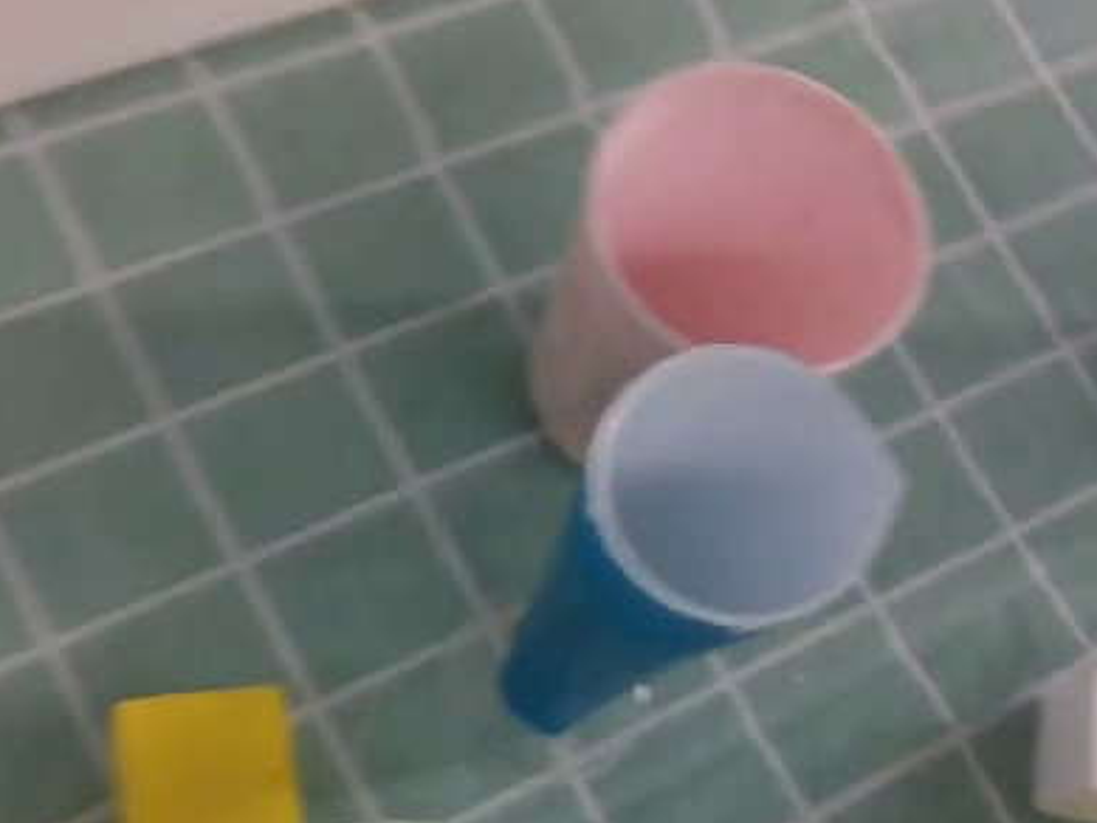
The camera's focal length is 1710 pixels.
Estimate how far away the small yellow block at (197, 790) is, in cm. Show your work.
Real size ≈ 3.6 cm
Edge pixels: (120, 797), (294, 783)
Size in pixels = √((294 - 120)² + (797 - 783)²) = 175 px
Depth = focal length · real size / size in pixels = 1710 · 3.6 / 175 = 35.2 cm
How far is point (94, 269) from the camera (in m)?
0.444
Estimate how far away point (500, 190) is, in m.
0.483
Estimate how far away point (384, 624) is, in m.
0.428
